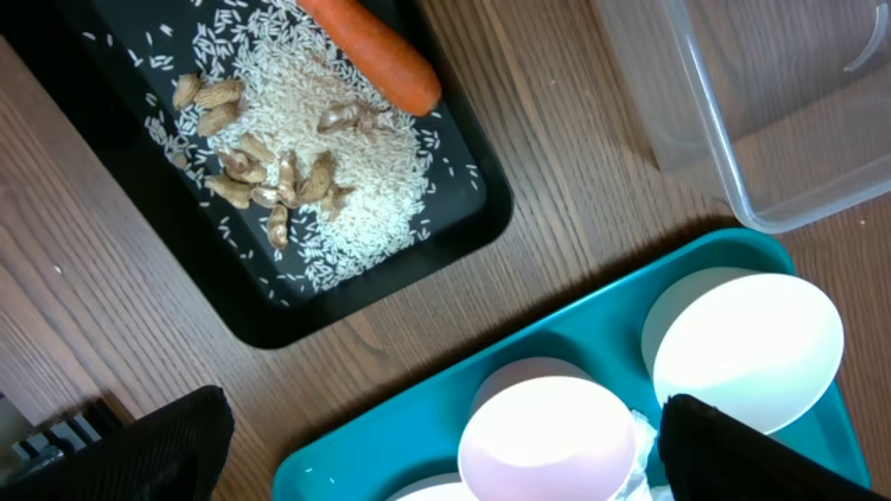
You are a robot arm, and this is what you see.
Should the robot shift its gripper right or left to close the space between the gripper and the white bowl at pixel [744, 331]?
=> right
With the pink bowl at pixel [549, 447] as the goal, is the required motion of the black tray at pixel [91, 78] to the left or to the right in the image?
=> right
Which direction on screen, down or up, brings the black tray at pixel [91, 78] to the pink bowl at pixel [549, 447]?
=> down
